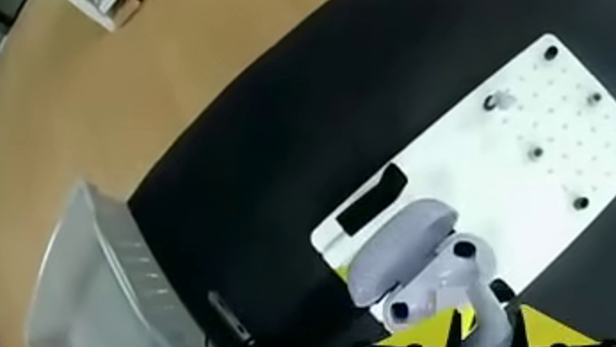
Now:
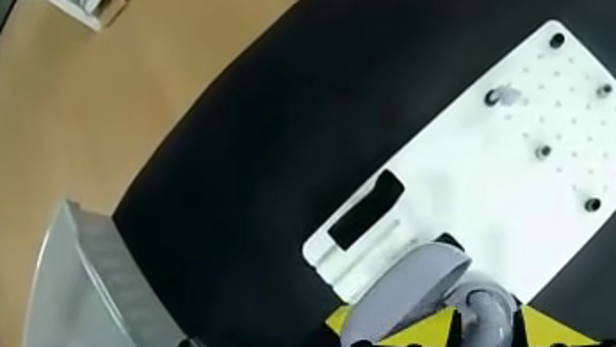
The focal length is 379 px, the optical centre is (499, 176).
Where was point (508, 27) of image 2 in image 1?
[507, 40]
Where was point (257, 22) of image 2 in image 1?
[269, 31]
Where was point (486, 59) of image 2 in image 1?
[486, 68]
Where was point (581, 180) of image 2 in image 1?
[570, 180]
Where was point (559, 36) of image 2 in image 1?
[553, 49]
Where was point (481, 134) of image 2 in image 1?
[479, 135]
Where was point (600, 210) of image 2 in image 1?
[588, 209]
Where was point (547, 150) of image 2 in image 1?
[539, 152]
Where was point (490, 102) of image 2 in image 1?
[488, 107]
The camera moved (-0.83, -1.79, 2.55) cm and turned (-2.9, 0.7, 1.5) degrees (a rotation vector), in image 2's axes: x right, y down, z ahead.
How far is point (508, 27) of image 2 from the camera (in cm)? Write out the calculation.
Same point in image 1: (507, 40)
Lens distortion: too large to triangulate
Depth ~ 32.0 cm
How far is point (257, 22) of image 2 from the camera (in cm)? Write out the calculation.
Same point in image 1: (269, 31)
Lens distortion: too large to triangulate
Depth ~ 101.2 cm
